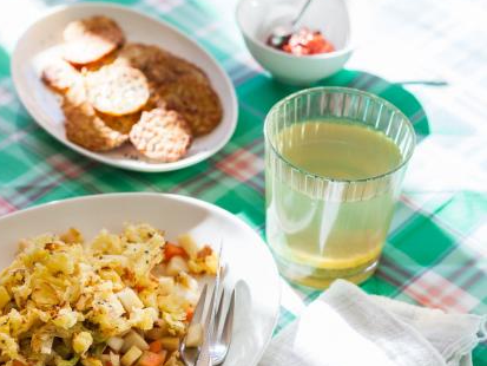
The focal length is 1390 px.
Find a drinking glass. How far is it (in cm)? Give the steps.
Pixel: (323, 203)
Edges: (318, 286), (344, 90)
Span in the image = √((344 − 318)² + (286 − 90)²) = 198 px
Real span ≈ 11.6 cm
Distance from the camera = focal length × real span / span in the image = 1390 × 11.6 / 198 = 81.4 cm
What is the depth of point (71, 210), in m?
0.833
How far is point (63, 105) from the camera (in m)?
0.924
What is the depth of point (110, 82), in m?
0.921
